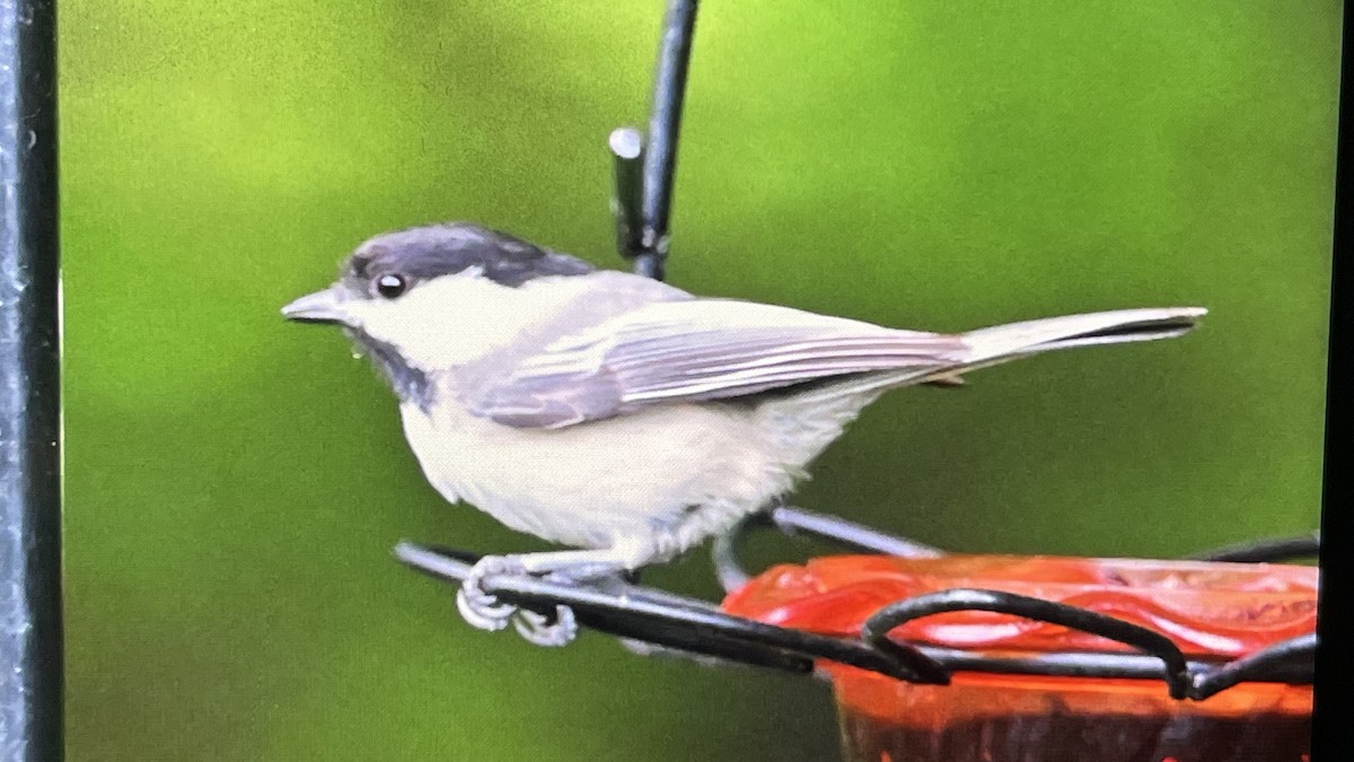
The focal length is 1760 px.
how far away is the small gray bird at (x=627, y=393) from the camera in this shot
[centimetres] 23.0cm
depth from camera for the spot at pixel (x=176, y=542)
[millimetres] 240mm
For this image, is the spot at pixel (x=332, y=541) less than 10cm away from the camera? no
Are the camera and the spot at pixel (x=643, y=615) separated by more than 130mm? yes
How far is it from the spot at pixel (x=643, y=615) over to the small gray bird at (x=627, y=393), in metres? 0.030m
